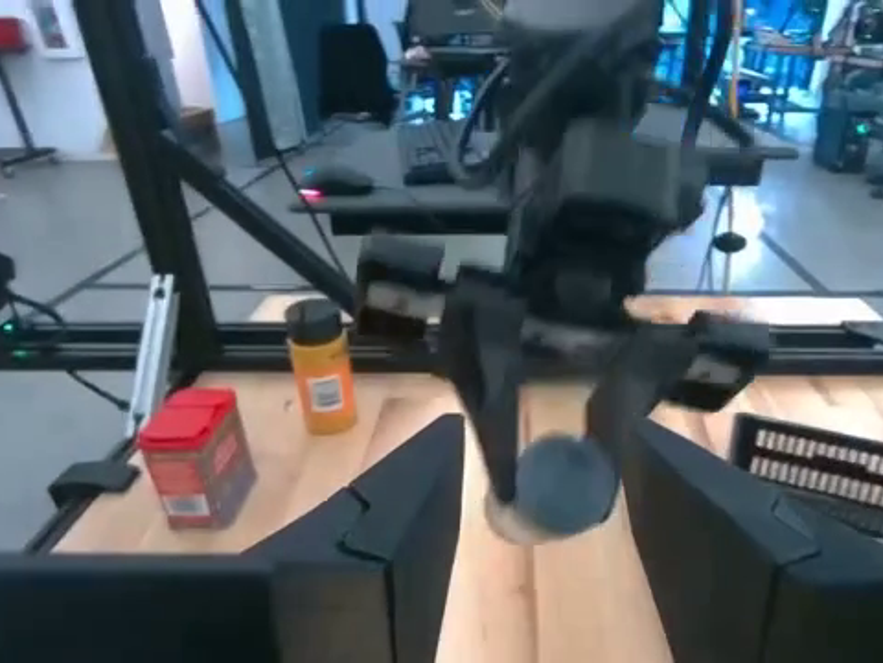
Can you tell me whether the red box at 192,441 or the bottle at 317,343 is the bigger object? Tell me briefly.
The bottle, in real size.
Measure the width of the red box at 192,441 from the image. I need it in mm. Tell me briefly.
Around 68 millimeters, I'd say.
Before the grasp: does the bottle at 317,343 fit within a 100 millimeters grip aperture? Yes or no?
Yes
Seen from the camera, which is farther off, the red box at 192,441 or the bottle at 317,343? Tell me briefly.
Probably the bottle.
